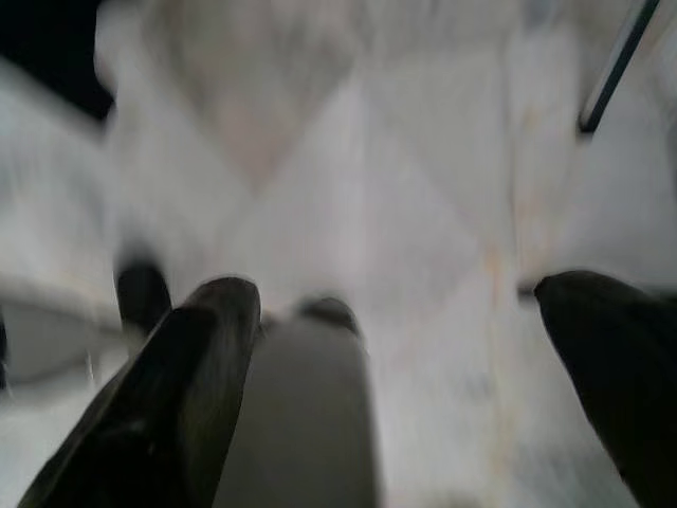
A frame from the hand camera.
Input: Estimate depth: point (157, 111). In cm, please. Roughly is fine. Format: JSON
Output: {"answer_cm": 64}
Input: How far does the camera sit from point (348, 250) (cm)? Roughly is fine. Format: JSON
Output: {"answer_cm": 64}
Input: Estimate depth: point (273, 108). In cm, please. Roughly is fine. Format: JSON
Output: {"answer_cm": 64}
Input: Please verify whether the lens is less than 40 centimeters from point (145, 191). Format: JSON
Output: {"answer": false}
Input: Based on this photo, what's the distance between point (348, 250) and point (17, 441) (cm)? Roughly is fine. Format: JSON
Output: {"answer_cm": 56}
